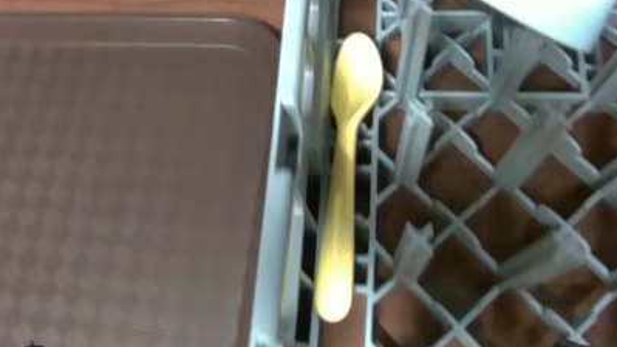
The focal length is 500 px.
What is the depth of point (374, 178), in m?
0.280
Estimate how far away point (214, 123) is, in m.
0.320
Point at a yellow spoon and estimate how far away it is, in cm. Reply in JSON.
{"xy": [357, 84], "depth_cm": 28.1}
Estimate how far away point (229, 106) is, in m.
0.322
